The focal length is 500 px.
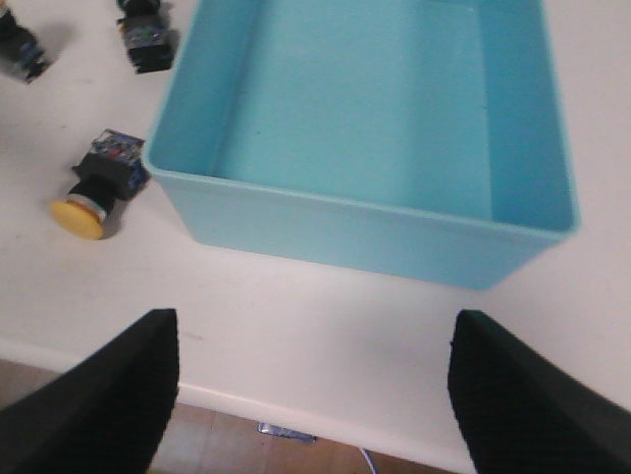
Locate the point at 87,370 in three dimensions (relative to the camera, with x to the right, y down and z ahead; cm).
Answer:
(-3.8, 2.2, 8.5)

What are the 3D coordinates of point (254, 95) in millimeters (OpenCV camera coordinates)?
(-52, -120, 420)

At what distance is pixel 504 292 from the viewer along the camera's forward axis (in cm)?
35.6

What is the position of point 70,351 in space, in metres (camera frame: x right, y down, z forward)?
(-0.156, 0.072, 0.324)

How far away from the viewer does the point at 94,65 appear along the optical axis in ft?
1.438

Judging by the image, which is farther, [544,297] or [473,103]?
[473,103]

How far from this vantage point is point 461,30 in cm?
46.9

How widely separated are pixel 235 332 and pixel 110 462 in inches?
9.94

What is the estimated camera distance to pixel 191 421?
103.8cm

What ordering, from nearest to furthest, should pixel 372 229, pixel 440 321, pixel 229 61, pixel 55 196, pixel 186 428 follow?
pixel 372 229 < pixel 440 321 < pixel 55 196 < pixel 229 61 < pixel 186 428

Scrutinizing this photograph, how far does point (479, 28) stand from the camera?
0.469 m

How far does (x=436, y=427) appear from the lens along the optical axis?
1.016 ft

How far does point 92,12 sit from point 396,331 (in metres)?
0.401

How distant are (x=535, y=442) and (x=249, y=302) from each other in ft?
0.907

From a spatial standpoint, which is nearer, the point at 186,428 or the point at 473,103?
the point at 473,103

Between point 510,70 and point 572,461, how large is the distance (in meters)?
0.372

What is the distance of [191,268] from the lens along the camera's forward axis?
0.354m

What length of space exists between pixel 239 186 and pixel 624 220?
0.308 metres

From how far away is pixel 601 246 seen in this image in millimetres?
378

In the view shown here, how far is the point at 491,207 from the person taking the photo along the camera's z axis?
376mm

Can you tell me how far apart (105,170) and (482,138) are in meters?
0.292

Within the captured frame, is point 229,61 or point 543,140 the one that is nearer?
point 543,140

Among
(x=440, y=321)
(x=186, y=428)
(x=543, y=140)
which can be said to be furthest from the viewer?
(x=186, y=428)
